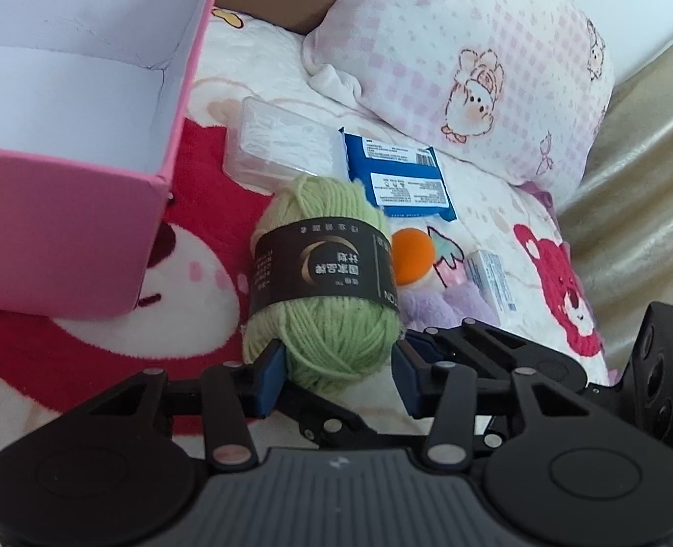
camera-to-surface at [163, 43] distance: 0.217 m.
the surface at [233, 138] camera distance: 0.240 m.
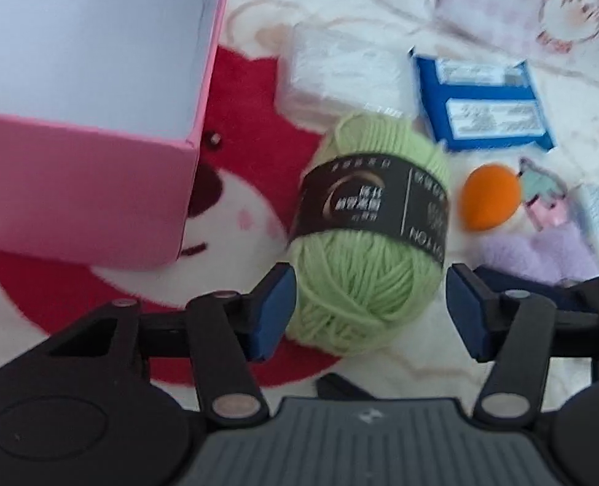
camera-to-surface at [373, 219] distance: 0.195 m.
the surface at [316, 345] camera distance: 0.215 m.
